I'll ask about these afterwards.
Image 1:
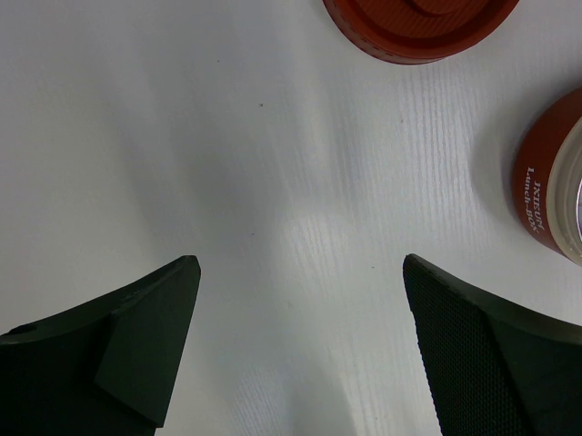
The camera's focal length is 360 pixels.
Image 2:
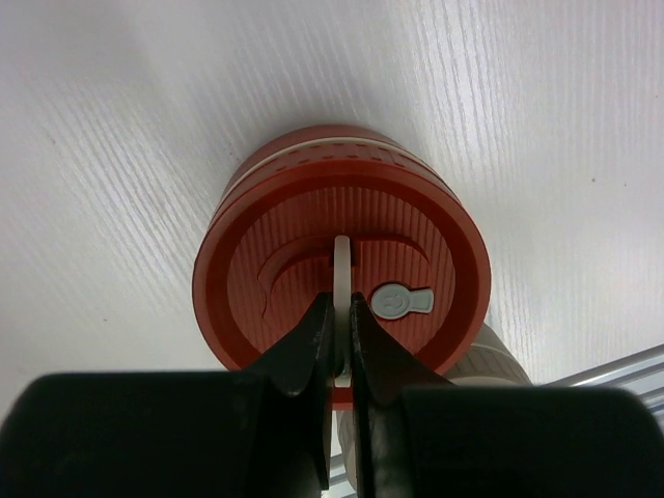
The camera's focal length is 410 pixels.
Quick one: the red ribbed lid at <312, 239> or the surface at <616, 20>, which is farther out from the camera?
The surface at <616, 20> sits farther back.

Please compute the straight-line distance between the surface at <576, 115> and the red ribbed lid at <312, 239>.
Roughly 15.5 centimetres in a straight line.

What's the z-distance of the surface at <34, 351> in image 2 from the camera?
22.7 centimetres or so.

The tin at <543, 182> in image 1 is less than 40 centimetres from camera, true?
yes

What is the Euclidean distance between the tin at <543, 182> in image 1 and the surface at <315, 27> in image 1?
About 15.7 centimetres.

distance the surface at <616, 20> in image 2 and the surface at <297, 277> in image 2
18.5 centimetres or so.

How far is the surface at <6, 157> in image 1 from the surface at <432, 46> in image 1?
It's about 25.2 centimetres.

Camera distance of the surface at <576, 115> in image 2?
It's about 20.1 centimetres away.

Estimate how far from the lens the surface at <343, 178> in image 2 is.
Around 13.4 centimetres.

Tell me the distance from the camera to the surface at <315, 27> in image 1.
I'd estimate 19.8 centimetres.

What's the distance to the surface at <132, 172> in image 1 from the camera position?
Roughly 21.4 centimetres from the viewpoint.

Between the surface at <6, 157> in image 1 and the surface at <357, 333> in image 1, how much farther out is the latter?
That's about 5.3 centimetres.

